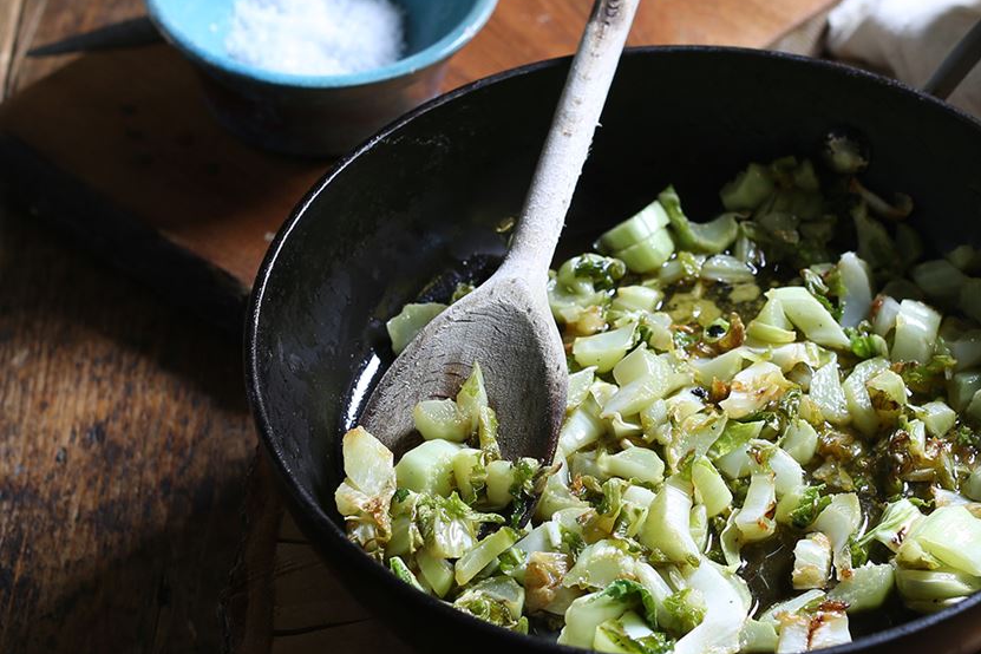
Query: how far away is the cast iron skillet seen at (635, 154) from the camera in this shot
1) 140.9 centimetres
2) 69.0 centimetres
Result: 2
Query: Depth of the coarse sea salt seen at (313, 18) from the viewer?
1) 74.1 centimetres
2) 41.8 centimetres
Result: 1
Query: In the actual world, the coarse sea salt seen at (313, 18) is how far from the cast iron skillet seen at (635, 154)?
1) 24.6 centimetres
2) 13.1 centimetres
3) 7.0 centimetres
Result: 2
